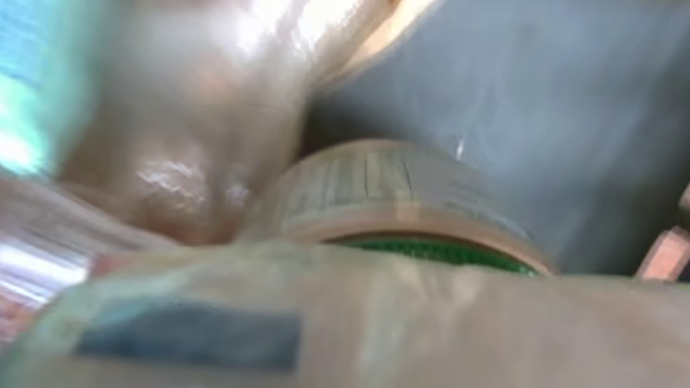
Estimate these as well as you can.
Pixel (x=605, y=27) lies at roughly 163 mm from the camera.
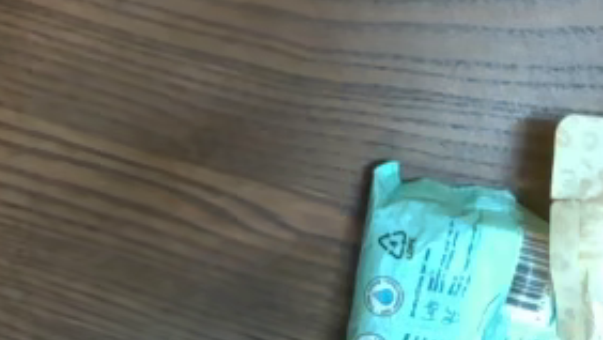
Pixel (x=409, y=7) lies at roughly 243 mm from the camera.
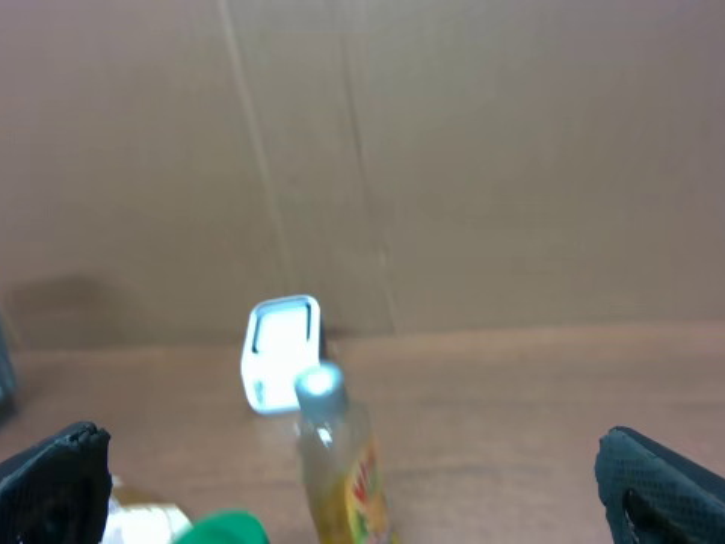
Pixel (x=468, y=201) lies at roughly 598 mm from the camera.
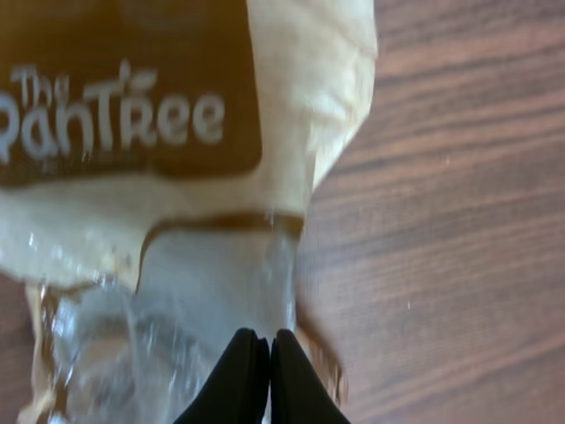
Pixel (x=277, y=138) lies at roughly 94 mm from the camera.
